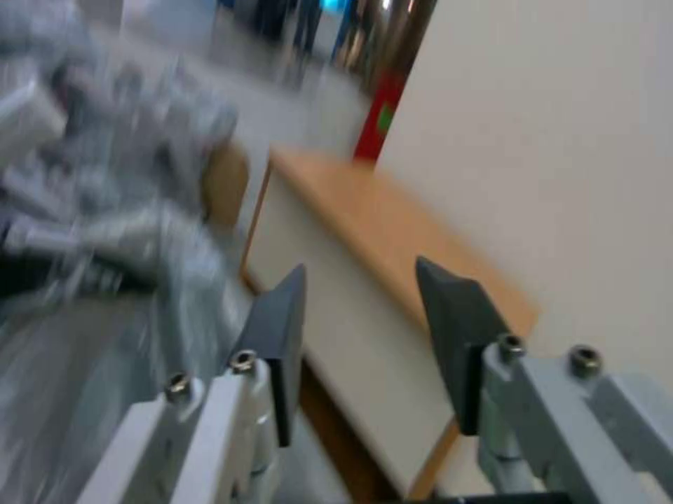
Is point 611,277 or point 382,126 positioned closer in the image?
point 611,277

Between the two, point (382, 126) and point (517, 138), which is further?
point (382, 126)

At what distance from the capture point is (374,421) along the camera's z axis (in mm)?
463

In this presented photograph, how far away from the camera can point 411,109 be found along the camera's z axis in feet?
2.589

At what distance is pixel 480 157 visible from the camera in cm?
70.1

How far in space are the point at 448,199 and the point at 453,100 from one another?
0.158 metres

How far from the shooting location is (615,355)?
582 millimetres

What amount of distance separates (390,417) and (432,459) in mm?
63

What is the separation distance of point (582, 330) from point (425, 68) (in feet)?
1.666

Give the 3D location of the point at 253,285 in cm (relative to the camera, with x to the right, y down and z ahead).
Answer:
(-14.9, 4.5, 60.2)

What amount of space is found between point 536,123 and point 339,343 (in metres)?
0.489

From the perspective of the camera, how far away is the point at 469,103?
2.331 ft

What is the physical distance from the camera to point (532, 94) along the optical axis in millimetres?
640

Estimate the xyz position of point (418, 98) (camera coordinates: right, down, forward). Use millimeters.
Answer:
(184, -263, 778)

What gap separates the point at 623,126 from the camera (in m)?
0.563

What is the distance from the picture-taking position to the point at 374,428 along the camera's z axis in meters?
0.463

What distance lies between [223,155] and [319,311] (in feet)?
2.507

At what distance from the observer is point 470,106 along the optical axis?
709mm

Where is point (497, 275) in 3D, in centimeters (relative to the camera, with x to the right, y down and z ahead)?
(32.0, 3.6, 68.0)

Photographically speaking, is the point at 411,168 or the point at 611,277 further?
the point at 411,168

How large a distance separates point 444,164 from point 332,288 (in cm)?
39.6
